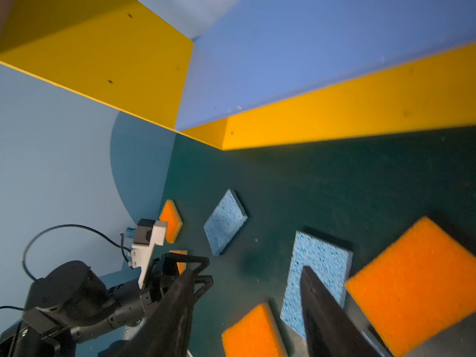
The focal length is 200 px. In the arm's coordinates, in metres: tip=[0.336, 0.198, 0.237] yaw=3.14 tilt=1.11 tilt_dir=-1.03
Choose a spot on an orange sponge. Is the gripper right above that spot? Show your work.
Orange sponge: pixel (426, 284)
Going straight down, the gripper lands at: (371, 265)
Error right in the image ≈ 0.044 m
Error up in the image ≈ -0.015 m
Image right, in the arm's axes = (cos(yaw), sin(yaw)) = (cos(3.14), sin(3.14)) = (-1.000, 0.002)
Image up, in the arm's axes = (-sin(yaw), cos(yaw)) = (-0.002, -1.000)
Move = error right * image right + error up * image up = 0.044 * (-1.000, 0.002) + (-0.015) * (-0.002, -1.000) = (-0.044, 0.015) m
New position = tip + move = (0.336, 0.198) + (-0.044, 0.015) = (0.292, 0.213) m
Length of the move = sqrt((-0.044)^2 + 0.015^2) = 0.046 m
Lined up (within 0.02 m)? 0.046 >= 0.02, so no
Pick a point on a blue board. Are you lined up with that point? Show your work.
Blue board: pixel (279, 48)
Going straight down, the gripper lands at: (371, 265)
Error right in the image ≈ -0.012 m
Error up in the image ≈ 0.225 m
Image right, in the arm's axes = (cos(yaw), sin(yaw)) = (cos(3.14), sin(3.14)) = (-1.000, 0.002)
Image up, in the arm's axes = (-sin(yaw), cos(yaw)) = (-0.002, -1.000)
Move = error right * image right + error up * image up = -0.012 * (-1.000, 0.002) + 0.225 * (-0.002, -1.000) = (0.012, -0.225) m
New position = tip + move = (0.336, 0.198) + (0.012, -0.225) = (0.348, -0.027) m
Length of the move = sqrt(0.012^2 + (-0.225)^2) = 0.225 m
Lined up (within 0.02 m)? 0.225 >= 0.02, so no
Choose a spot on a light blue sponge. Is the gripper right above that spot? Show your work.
Light blue sponge: pixel (228, 217)
Going straight down, the gripper lands at: (371, 265)
Error right in the image ≈ -0.259 m
Error up in the image ≈ 0.084 m
Image right, in the arm's axes = (cos(yaw), sin(yaw)) = (cos(3.14), sin(3.14)) = (-1.000, 0.002)
Image up, in the arm's axes = (-sin(yaw), cos(yaw)) = (-0.002, -1.000)
Move = error right * image right + error up * image up = -0.259 * (-1.000, 0.002) + 0.084 * (-0.002, -1.000) = (0.259, -0.085) m
New position = tip + move = (0.336, 0.198) + (0.259, -0.085) = (0.595, 0.113) m
Length of the move = sqrt(0.259^2 + (-0.085)^2) = 0.273 m
Lined up (within 0.02 m)? 0.273 >= 0.02, so no
